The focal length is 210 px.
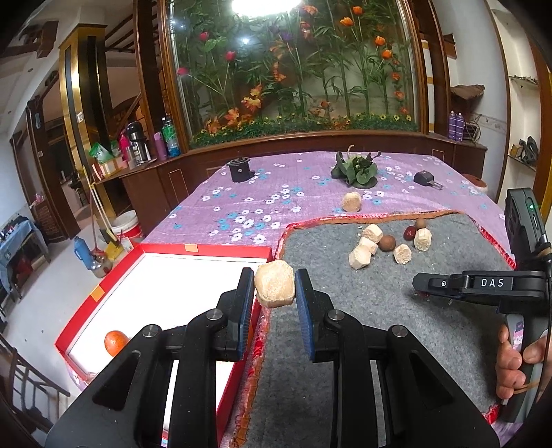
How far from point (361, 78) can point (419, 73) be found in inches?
18.46

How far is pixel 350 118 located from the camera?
128.2 centimetres

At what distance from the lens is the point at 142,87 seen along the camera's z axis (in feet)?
3.75

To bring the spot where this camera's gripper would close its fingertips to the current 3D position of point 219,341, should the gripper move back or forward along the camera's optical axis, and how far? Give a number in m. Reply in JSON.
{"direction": "back", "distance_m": 0.064}

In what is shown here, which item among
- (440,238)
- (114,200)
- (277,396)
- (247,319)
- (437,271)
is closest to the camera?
(247,319)

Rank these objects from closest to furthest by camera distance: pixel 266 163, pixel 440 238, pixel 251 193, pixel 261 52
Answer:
pixel 440 238 < pixel 251 193 < pixel 266 163 < pixel 261 52

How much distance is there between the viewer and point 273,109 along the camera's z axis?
4.334 feet

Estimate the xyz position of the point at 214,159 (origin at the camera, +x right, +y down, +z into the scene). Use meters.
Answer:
(-0.422, -0.477, 1.449)

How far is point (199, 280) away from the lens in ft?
0.94

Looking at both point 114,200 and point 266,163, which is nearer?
point 266,163

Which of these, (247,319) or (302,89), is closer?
(247,319)

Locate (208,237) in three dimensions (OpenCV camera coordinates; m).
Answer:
(-0.121, 0.023, 0.388)

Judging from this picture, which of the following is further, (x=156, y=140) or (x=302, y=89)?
(x=156, y=140)

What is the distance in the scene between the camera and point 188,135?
56.21 inches

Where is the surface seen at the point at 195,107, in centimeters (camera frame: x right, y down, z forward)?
(-58.1, -87.7, 133.4)

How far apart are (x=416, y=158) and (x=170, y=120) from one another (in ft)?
5.14

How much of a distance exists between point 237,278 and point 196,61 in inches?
62.76

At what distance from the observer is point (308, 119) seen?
1326 millimetres

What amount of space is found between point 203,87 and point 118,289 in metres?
1.48

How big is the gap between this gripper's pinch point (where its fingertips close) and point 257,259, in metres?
0.18

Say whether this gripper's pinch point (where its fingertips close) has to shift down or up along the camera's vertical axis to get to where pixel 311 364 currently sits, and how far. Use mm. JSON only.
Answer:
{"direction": "down", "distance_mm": 94}

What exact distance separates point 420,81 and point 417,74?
0.06m

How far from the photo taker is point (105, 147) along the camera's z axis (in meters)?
1.52

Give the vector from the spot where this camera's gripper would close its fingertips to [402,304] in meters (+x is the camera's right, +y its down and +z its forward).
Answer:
(0.148, 0.056, 0.068)

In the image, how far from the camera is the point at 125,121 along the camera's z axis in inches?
60.08

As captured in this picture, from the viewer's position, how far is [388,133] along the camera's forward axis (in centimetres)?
122.0

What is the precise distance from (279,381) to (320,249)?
0.644ft
